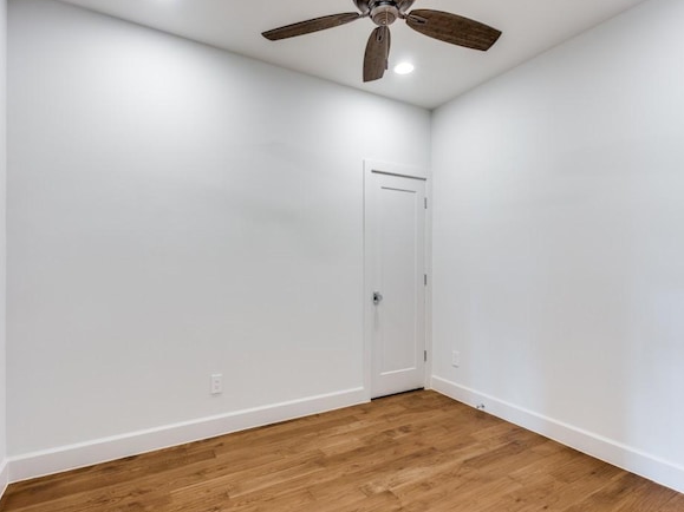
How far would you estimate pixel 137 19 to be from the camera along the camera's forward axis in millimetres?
2410

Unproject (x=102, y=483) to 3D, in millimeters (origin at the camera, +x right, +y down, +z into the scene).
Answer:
(-1373, 1301, 2094)

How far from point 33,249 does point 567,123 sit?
3590 millimetres

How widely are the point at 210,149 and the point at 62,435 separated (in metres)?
2.08

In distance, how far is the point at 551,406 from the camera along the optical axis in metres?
2.74

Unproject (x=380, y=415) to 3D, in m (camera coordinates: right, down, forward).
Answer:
(0.33, 1.34, 3.09)

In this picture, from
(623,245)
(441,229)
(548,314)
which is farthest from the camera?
(441,229)

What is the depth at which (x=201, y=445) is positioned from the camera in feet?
8.38

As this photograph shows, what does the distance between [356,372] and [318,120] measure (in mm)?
2241

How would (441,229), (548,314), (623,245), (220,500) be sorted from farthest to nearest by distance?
(441,229)
(548,314)
(623,245)
(220,500)

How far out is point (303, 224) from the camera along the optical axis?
10.1 feet

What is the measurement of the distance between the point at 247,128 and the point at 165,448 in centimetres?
238

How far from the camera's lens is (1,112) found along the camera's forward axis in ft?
6.65

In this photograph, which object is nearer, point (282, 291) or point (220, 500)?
point (220, 500)

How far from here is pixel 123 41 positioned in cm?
241

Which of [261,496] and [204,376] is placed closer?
[261,496]

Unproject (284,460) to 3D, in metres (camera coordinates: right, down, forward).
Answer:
(-0.37, 1.32, 2.37)

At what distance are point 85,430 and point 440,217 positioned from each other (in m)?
3.31

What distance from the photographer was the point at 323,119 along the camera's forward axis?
319cm

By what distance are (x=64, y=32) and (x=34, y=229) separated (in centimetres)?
122

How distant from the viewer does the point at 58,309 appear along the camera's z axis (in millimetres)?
2215

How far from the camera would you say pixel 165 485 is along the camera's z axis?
2081mm

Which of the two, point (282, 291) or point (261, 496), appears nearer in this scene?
point (261, 496)
